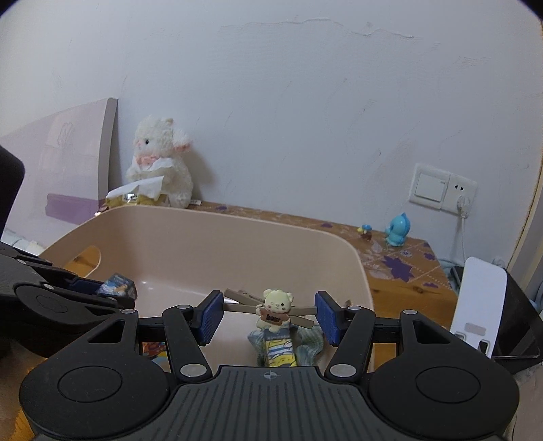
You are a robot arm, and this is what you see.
In this picture, how far from the camera is the surface at (424,273) (inches)? No need to be exact.
I'd say 16 inches.
In this picture, how far from the camera is the surface at (429,264) (inches)? No need to be exact.
I'd say 17 inches.
In this picture, how far from the camera is the surface at (269,78) (inches)? No need to be exact.
I'd say 17 inches.
In this picture, how far from the camera is the surface at (346,103) (inches)? No need to be exact.
I'd say 17 inches.
In this picture, how far from the camera is the surface at (382,131) (inches)? No need to be exact.
I'd say 17 inches.
